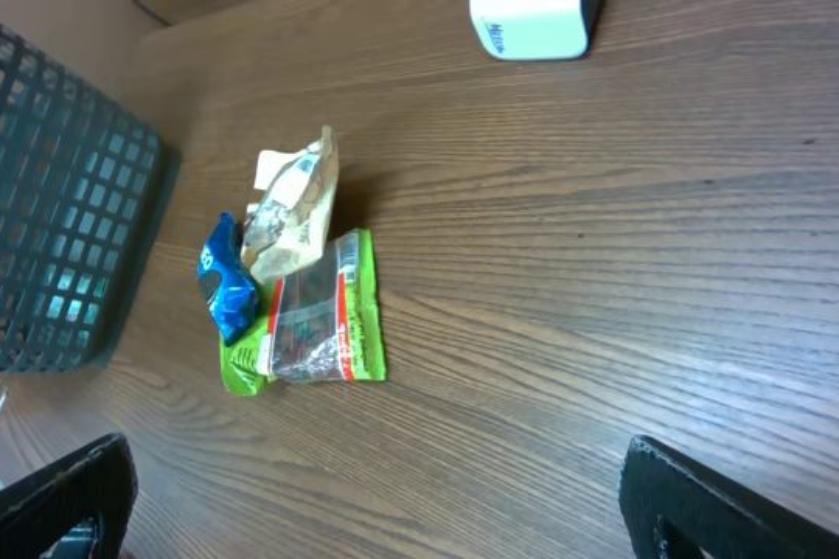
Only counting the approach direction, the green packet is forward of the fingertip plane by 29.6 cm.
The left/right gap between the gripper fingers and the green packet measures 5.6 cm to the left.
